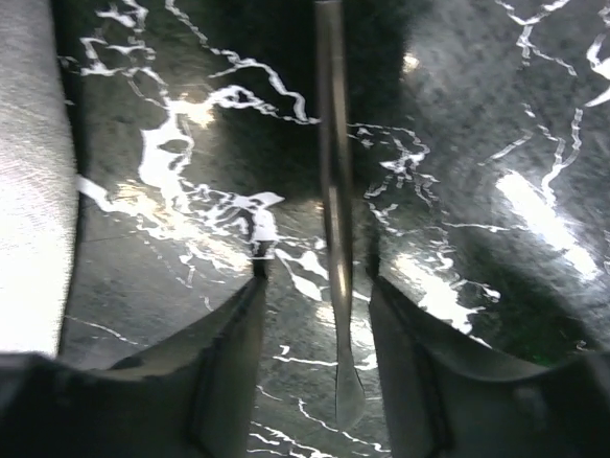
Prompt: which of the spot at 160,253 and the spot at 374,28 does the camera see from farther away
Response: The spot at 160,253.

Prompt: The spot at 286,434 is how far from the camera?
Response: 0.228 meters.

Prompt: the depth at the spot at 93,259?
Response: 0.143 meters.

Prompt: What's the spatial distance between the spot at 374,28 and the spot at 437,301?
Response: 0.105 meters.

Prompt: Depth to the spot at 560,87, please.
Response: 0.105 meters.

Prompt: Measure the straight-line distance from the spot at 42,267 to the spot at 93,259.
Response: 0.015 meters.

